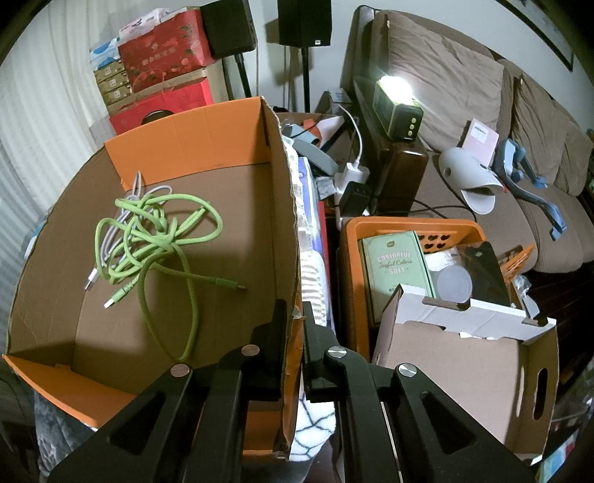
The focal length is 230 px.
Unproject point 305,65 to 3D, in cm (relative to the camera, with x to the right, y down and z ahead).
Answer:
(5.6, -70.7, 68.8)

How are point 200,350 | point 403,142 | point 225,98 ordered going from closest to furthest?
point 200,350
point 403,142
point 225,98

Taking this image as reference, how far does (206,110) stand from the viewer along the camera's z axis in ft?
0.727

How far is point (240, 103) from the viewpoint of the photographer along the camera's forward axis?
222mm

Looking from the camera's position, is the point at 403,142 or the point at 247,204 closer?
the point at 247,204

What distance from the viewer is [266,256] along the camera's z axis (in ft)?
0.673

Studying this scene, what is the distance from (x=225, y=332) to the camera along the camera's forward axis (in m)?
0.167

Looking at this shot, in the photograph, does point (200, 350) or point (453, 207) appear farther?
point (453, 207)

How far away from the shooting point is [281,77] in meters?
0.830

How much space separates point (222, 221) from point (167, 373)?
0.186 metres

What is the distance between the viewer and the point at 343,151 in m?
0.587

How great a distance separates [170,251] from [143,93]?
672 mm

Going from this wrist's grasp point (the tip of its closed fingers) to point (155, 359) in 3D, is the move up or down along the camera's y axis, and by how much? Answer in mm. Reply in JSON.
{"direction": "down", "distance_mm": 58}

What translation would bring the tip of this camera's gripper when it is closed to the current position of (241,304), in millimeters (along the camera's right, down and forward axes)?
(-42, 11, 51)

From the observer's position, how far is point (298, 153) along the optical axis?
0.565m

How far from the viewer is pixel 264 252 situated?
20.8 centimetres

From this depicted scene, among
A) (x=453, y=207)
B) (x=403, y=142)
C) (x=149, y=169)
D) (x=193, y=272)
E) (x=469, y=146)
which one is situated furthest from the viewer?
(x=469, y=146)

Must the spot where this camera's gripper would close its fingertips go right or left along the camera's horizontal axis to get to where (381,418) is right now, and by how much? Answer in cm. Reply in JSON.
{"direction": "right", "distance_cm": 2.4}

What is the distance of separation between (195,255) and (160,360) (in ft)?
0.346

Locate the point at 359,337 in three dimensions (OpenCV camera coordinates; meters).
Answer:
(0.073, 0.097, 0.224)

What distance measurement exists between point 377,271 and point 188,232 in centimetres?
22.6

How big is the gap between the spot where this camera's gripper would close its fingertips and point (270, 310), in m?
0.052

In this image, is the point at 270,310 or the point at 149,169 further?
the point at 149,169

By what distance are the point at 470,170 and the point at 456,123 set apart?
0.257 metres

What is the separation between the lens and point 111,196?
249 mm

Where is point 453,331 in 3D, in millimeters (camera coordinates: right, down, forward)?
(187, 97, 202)

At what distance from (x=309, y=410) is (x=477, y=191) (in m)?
0.684
